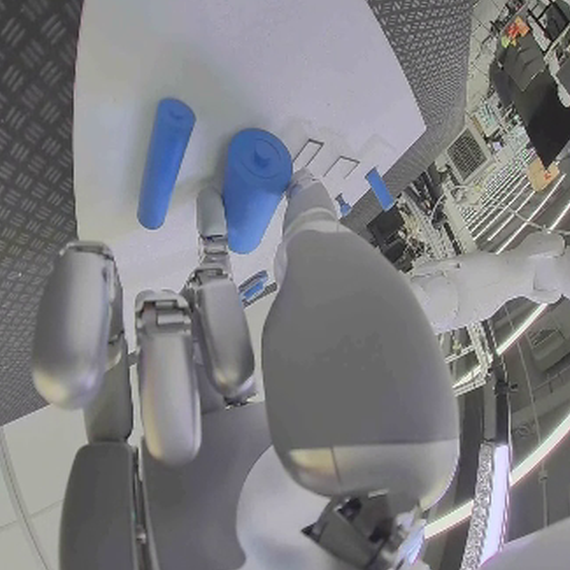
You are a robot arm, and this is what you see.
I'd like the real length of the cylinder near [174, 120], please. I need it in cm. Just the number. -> 4.6
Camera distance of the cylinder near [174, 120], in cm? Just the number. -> 7.0
